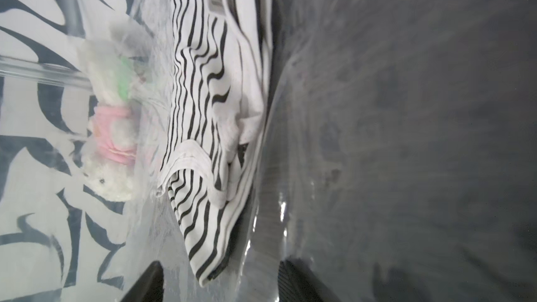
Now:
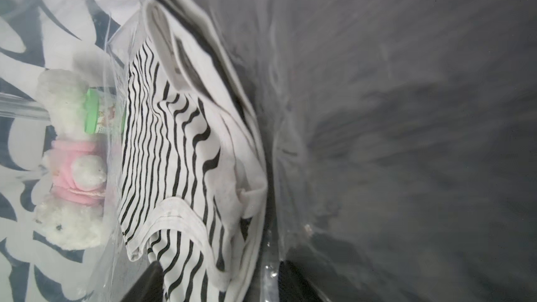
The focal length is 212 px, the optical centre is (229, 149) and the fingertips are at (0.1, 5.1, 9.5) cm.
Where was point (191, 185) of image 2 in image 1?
[202, 126]
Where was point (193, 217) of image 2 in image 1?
[202, 154]
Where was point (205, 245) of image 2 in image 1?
[209, 174]
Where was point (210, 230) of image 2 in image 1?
[214, 161]
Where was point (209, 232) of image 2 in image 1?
[213, 163]
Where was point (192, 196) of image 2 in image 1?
[202, 136]
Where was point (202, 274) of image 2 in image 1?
[206, 200]
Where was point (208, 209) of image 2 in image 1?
[214, 145]
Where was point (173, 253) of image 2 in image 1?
[187, 189]
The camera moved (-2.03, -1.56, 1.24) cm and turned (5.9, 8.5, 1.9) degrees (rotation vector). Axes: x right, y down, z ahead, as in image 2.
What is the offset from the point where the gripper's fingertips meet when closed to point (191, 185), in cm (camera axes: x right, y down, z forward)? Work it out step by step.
In image 1: (202, 126)
Lens distortion: small, but non-square pixels can throw off triangulation
Depth by eye ≈ 13.7 cm
Right of the camera ≈ -2.4 cm
Down from the camera ≈ 2.1 cm
Offset = (right, down, depth) − fingertips = (-2.4, 2.1, 13.7) − (0.1, 5.1, 9.5) = (-2.5, -3.0, 4.2) cm
Between the fingers? no
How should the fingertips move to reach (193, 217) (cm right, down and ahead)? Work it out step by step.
In image 1: (202, 154)
Lens distortion: small, but non-square pixels can throw off triangulation
Depth by eye ≈ 13.4 cm
Right of the camera ≈ -2.2 cm
Down from the camera ≈ 4.0 cm
Offset = (right, down, depth) − fingertips = (-2.2, 4.0, 13.4) − (0.1, 5.1, 9.5) = (-2.3, -1.1, 3.9) cm
Between the fingers? no
